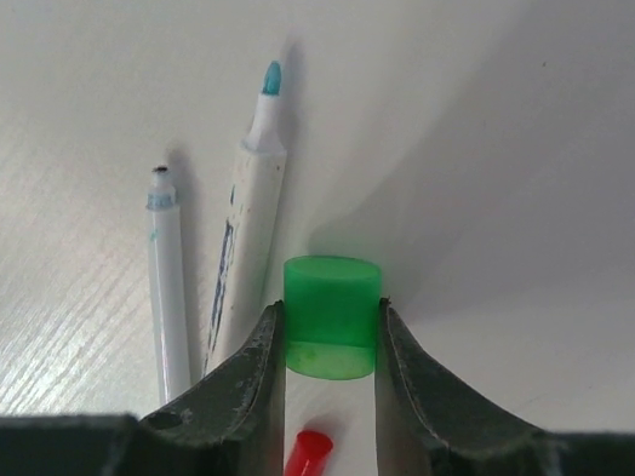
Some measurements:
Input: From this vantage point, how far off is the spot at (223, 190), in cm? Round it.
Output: About 14cm from the camera.
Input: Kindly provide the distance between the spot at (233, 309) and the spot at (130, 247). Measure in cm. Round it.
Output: Straight line: 4cm.
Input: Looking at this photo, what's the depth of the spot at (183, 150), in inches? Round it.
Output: 5in from the camera.
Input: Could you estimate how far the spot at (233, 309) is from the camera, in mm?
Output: That's 147mm.
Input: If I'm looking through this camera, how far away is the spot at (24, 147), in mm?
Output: Roughly 145mm from the viewpoint.
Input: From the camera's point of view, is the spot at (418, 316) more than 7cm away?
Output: yep
